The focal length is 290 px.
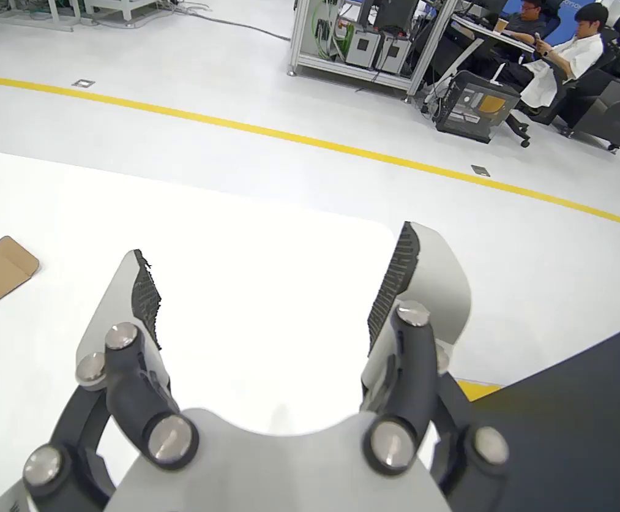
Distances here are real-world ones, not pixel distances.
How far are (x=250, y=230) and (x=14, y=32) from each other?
12.077 ft

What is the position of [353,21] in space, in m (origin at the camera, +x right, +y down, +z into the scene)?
(0.375, -2.078, 2.505)

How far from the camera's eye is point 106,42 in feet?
7.653

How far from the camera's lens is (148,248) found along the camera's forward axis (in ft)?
1.207

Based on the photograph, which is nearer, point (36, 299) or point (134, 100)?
point (36, 299)

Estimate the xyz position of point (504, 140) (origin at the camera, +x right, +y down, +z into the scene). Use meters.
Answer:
(1.702, -1.012, 2.621)

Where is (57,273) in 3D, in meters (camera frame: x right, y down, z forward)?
(-0.299, 0.022, 0.318)

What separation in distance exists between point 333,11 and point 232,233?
9.153 feet

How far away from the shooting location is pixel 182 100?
1917 millimetres

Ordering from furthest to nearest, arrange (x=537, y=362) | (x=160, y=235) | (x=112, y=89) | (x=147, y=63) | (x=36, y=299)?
(x=147, y=63) > (x=112, y=89) > (x=537, y=362) > (x=160, y=235) > (x=36, y=299)

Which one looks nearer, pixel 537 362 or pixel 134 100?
pixel 537 362

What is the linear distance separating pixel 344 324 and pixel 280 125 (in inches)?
74.20

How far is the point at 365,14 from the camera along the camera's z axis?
2.547 meters

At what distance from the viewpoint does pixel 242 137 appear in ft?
5.823

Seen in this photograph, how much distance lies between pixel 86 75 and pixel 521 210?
10.224 ft

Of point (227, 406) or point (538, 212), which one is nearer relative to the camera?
point (227, 406)

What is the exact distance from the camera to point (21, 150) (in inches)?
50.90

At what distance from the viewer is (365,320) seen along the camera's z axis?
0.372 metres

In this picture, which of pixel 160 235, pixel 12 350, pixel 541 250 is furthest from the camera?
pixel 541 250

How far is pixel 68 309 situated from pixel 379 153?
6.493 feet

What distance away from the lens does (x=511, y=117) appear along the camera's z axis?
105.95 inches

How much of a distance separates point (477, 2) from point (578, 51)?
85.0 cm

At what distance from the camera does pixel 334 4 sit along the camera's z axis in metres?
2.290
